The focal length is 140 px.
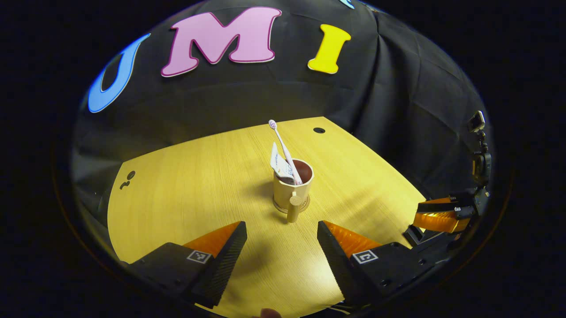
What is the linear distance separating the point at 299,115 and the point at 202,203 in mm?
562

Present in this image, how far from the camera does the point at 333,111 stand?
0.653 meters

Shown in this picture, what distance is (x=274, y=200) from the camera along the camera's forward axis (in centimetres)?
32.1

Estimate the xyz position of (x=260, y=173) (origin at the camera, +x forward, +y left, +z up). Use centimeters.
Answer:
(39.8, 6.3, -3.3)

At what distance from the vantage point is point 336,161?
1.495 ft

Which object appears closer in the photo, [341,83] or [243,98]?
[243,98]

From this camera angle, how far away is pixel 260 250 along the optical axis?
237 mm

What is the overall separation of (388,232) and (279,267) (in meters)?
0.294

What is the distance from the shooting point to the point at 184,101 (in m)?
0.336

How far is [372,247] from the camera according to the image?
0.073m

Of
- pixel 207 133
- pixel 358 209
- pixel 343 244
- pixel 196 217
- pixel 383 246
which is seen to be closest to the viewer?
pixel 383 246

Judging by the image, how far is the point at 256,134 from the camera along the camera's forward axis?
546 millimetres

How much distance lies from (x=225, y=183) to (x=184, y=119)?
307 millimetres

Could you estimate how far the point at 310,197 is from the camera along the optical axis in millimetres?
347

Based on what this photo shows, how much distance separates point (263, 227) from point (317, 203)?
0.482ft

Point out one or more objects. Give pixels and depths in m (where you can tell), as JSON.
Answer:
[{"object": "counter", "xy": [190, 185], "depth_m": 0.342}, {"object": "cup", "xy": [292, 189], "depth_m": 0.236}, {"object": "coaster", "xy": [303, 205]}]

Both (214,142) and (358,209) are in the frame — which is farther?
(214,142)

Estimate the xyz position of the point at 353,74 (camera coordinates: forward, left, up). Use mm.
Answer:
(479, -336, 476)
